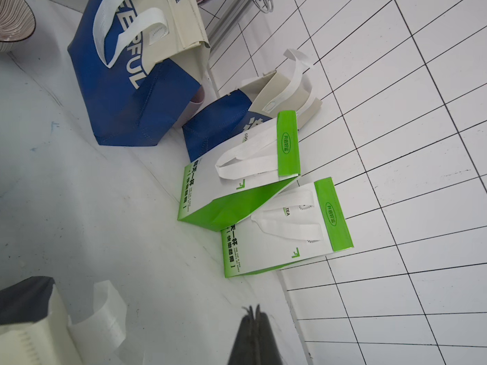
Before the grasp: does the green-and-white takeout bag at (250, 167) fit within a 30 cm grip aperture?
Yes
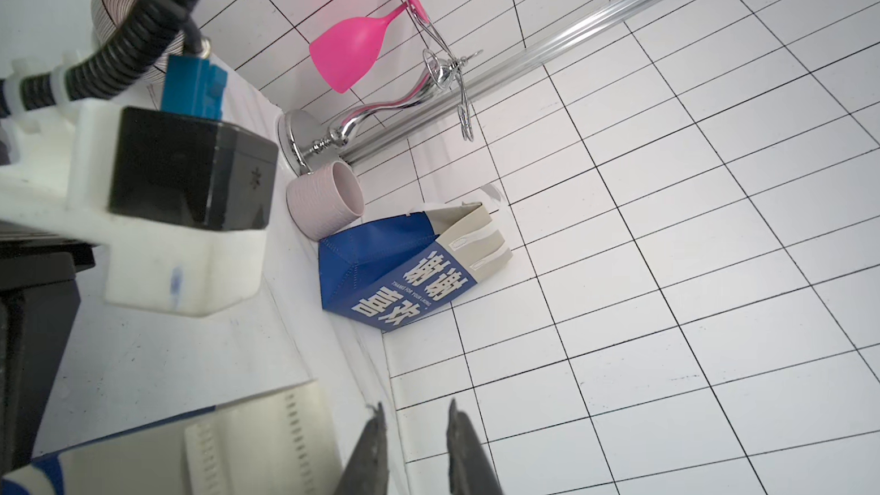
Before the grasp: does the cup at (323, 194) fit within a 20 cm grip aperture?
Yes
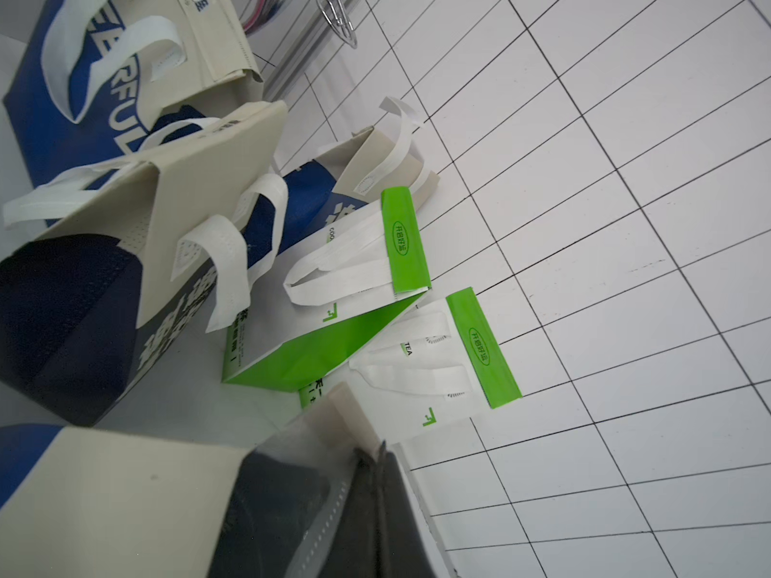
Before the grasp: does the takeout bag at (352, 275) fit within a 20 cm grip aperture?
Yes
